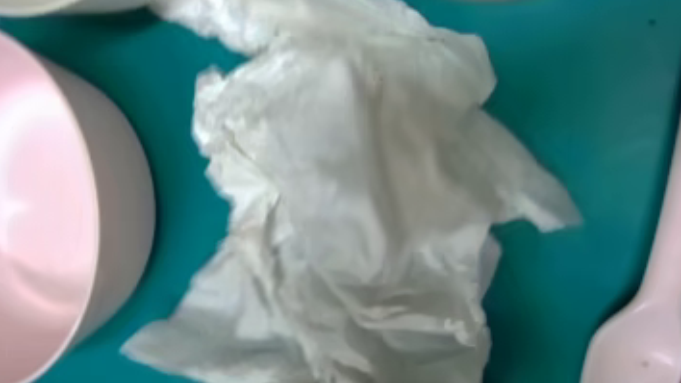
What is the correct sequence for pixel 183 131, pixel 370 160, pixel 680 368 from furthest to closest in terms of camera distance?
pixel 183 131
pixel 680 368
pixel 370 160

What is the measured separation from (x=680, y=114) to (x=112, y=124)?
166 mm

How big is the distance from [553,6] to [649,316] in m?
0.089

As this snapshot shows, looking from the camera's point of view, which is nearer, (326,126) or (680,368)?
(326,126)

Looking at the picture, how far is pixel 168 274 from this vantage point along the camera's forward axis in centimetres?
22.3

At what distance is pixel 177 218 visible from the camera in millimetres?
221

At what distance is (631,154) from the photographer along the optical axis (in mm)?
175

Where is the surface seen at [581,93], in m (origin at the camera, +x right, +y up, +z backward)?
(0.067, 0.027, -0.178)

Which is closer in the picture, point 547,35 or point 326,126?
point 326,126

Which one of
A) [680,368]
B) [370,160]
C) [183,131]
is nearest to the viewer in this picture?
[370,160]

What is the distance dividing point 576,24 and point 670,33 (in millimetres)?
24

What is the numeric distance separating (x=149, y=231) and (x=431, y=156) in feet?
0.356

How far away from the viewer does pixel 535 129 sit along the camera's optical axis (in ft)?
0.599

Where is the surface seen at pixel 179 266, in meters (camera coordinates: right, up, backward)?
(-0.058, -0.027, -0.221)

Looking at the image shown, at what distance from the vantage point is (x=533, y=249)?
0.607 ft

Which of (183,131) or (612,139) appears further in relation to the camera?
(183,131)

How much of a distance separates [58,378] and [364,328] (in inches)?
6.01

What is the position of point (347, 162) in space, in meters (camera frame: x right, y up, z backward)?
(0.001, 0.006, -0.144)

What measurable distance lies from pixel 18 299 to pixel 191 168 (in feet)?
0.294

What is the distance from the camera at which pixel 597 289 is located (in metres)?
0.180

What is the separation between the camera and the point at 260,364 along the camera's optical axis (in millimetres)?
166

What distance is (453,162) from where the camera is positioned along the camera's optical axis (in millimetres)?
149

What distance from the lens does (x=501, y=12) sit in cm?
18.5
